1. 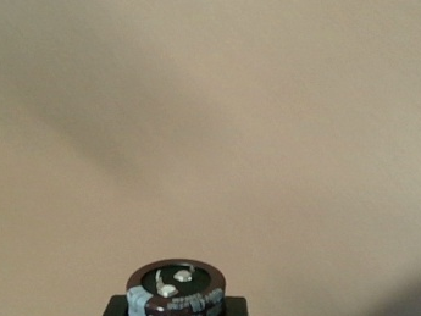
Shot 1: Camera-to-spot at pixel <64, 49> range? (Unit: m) 0.297 metres
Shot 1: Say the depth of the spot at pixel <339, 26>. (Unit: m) 0.269 metres
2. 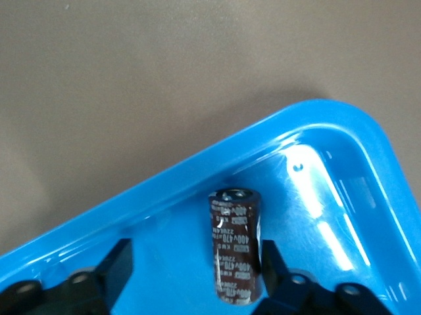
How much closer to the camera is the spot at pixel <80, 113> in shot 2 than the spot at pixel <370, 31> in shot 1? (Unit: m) 0.106 metres
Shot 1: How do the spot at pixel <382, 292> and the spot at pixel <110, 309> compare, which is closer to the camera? the spot at pixel <110, 309>
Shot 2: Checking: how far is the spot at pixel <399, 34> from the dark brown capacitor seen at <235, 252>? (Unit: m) 0.147 metres
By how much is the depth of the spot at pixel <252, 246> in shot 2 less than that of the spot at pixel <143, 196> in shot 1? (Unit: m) 0.170 metres
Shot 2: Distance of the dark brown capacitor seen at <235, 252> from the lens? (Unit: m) 0.136 metres
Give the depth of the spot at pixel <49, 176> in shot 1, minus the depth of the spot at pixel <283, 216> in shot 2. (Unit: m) 0.156 metres
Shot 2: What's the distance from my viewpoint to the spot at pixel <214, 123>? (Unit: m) 0.155 metres
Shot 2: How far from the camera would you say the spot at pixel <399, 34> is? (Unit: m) 0.137 metres
